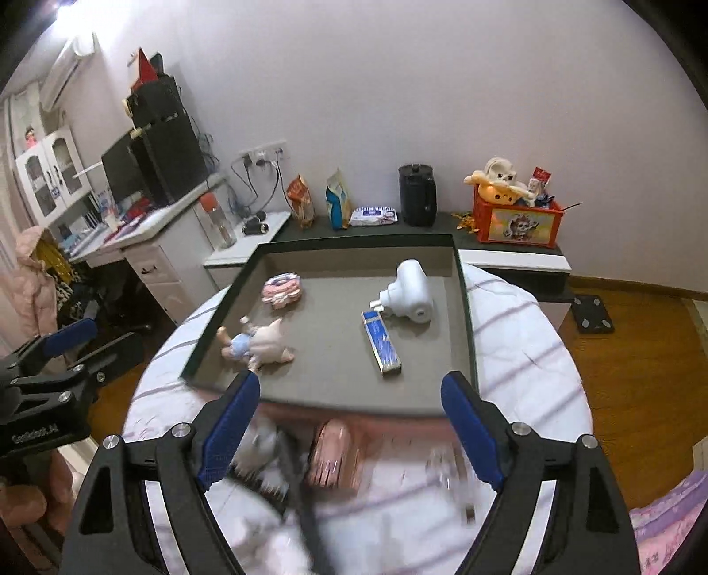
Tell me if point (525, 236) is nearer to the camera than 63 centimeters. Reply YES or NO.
NO
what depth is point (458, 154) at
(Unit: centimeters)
91
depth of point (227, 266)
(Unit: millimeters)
1065
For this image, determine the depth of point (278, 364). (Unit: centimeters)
30
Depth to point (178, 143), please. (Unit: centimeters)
88
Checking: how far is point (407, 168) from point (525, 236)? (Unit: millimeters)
516
